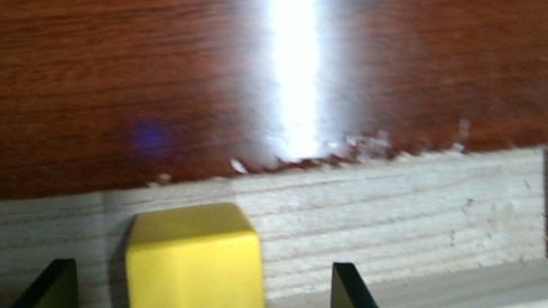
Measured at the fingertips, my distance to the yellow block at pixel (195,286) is 0.7cm.
